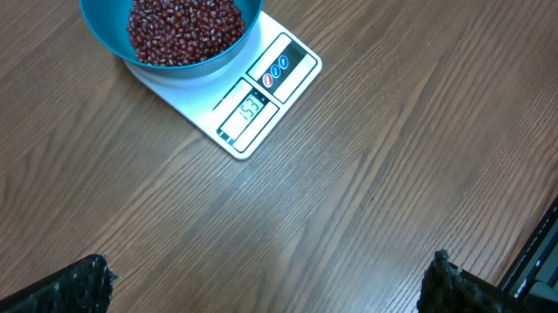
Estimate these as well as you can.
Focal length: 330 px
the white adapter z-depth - white adapter not found
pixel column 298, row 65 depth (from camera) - 38 cm
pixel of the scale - column 276, row 81
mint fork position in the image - not in view
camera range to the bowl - 30 cm
